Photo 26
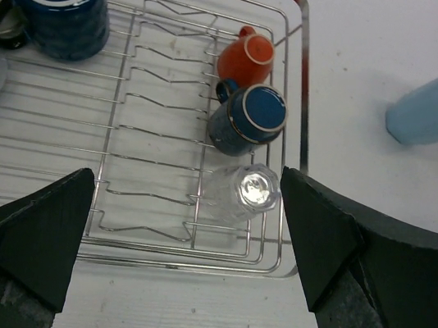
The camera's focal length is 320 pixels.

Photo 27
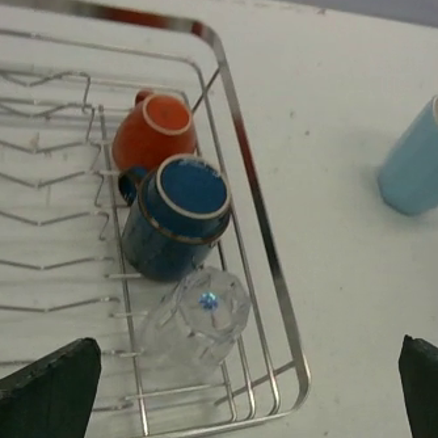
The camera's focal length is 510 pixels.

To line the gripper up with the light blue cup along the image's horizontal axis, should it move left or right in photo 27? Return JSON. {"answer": "right"}
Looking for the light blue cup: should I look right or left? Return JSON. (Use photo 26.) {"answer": "right"}
